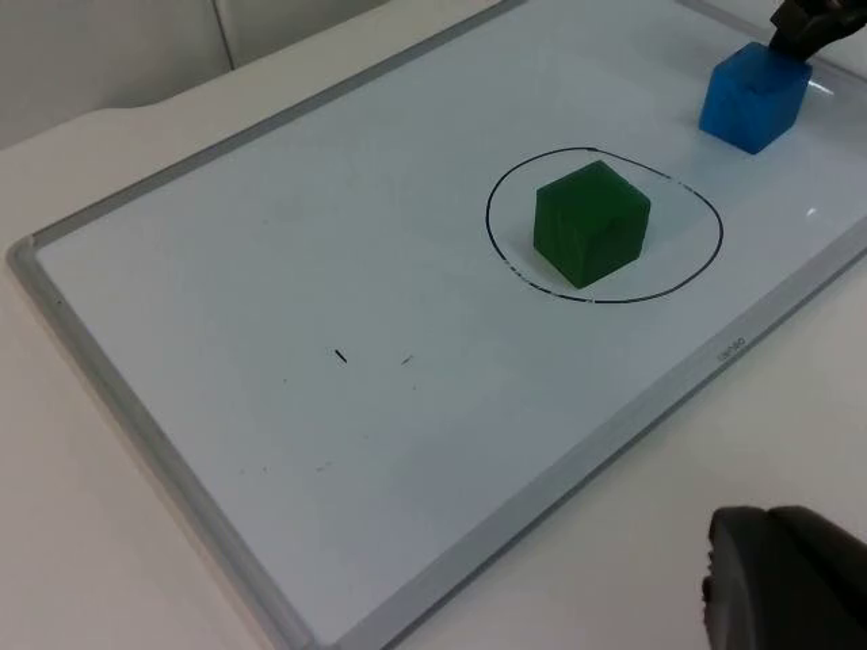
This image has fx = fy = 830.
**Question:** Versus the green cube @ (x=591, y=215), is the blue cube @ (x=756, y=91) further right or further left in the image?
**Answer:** right

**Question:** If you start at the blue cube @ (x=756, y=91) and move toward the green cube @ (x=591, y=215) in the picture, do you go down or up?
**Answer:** down

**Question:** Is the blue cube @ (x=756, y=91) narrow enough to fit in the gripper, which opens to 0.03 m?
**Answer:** No.

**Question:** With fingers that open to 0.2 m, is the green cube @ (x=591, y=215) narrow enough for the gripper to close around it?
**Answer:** Yes.

